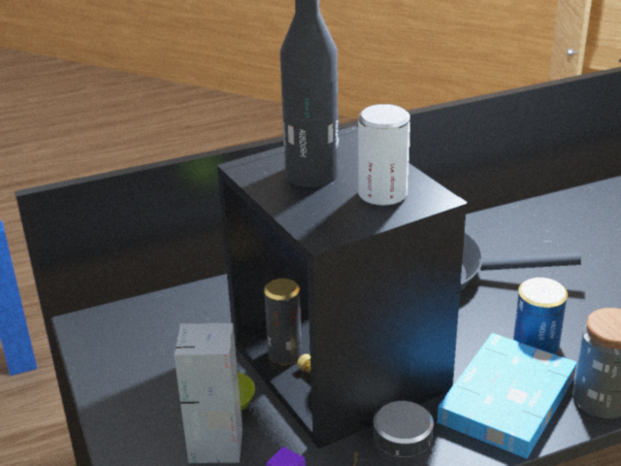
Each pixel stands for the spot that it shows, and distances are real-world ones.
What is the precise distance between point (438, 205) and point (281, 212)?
20.9 centimetres

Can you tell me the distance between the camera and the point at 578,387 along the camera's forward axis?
54.55 inches

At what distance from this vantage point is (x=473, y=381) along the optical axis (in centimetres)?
140.9

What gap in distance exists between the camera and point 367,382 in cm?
133.2

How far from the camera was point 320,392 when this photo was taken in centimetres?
129.1

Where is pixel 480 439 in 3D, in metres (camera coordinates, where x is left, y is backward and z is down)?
(-0.244, -1.351, 0.296)

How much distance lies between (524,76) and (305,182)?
8.067ft

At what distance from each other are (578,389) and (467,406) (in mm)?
171

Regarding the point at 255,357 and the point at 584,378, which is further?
the point at 255,357

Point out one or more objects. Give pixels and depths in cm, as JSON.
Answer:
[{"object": "can", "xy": [540, 315], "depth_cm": 145.0}]

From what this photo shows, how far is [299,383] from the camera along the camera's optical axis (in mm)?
1438

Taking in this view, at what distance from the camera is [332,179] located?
132.0 centimetres

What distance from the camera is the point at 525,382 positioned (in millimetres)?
1404

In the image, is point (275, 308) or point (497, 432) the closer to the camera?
point (497, 432)

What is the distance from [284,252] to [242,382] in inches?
8.44

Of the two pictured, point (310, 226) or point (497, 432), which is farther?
point (497, 432)

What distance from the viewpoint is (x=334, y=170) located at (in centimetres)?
131.7

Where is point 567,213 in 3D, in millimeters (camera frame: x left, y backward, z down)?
(-510, -1868, -39)
